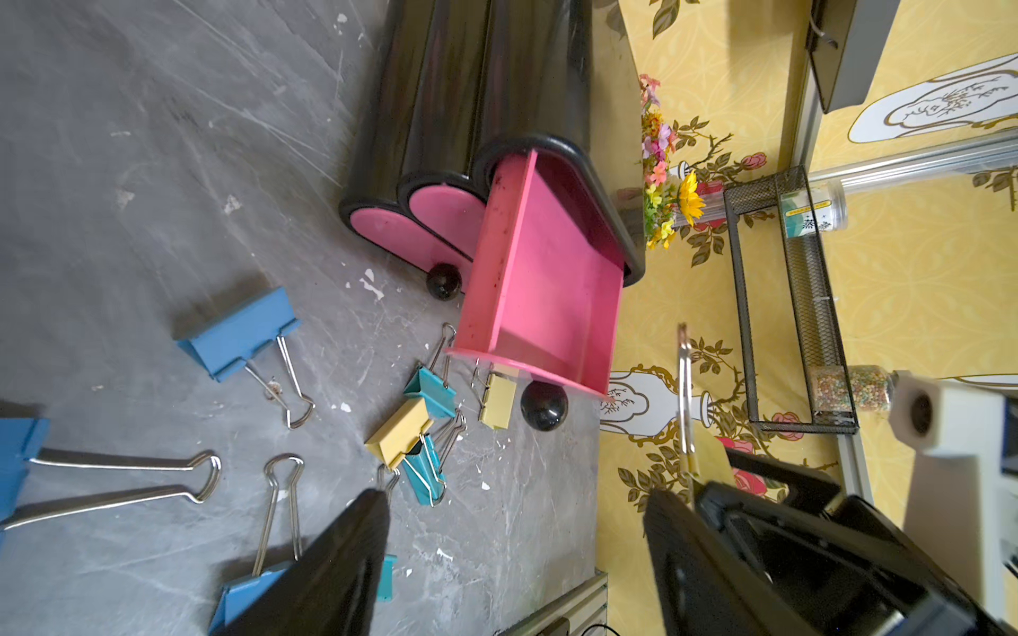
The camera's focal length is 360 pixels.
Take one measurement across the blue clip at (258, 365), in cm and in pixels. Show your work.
Physical span ≈ 7.7 cm
Edge pixels: (230, 315), (293, 428)
Span in pixels = √((293 − 230)² + (428 − 315)²) = 129 px
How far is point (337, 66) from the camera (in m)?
0.271
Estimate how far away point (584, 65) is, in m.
0.197
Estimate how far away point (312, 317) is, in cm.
23.9
